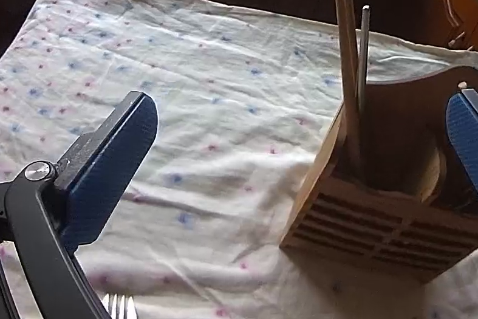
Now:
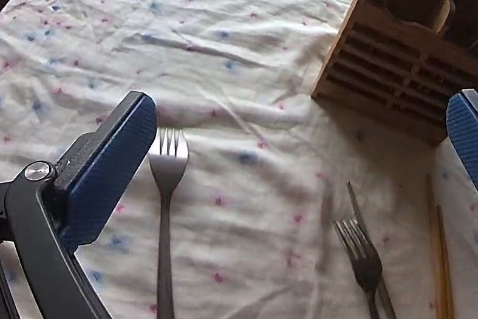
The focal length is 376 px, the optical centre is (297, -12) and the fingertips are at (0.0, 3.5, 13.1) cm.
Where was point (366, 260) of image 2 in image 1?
out of view
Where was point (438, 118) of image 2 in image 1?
[427, 265]
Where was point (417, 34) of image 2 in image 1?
[398, 203]
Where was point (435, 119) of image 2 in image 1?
[423, 265]
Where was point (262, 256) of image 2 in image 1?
out of view
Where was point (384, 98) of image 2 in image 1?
[362, 252]
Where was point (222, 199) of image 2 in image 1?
out of view
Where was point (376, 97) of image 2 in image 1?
[353, 251]
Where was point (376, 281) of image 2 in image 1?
out of view
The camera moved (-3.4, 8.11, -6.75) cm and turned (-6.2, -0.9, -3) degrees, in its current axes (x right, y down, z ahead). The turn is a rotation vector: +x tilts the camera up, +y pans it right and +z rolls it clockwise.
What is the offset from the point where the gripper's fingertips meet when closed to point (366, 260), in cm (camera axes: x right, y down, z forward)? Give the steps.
Same point in image 1: out of view, so can't triangulate
Depth ≈ 20.8 cm
Right of the camera ≈ 4.8 cm
Down from the camera ≈ 18.9 cm
From the fingertips = (right, down, depth) - fingertips = (4.8, 18.9, 20.8) - (0.0, 3.5, 13.1) = (4.8, 15.4, 7.7) cm
Is that point where the fingertips would close? no
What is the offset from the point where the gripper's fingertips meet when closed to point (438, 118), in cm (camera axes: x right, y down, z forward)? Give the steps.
Same point in image 1: (427, 265)
Lens distortion: too large to triangulate
Depth ≈ 31.7 cm
Right of the camera ≈ 13.1 cm
Down from the camera ≈ 12.1 cm
From the fingertips = (right, down, depth) - fingertips = (13.1, 12.1, 31.7) - (0.0, 3.5, 13.1) = (13.1, 8.6, 18.6) cm
Is that point where the fingertips would close? no
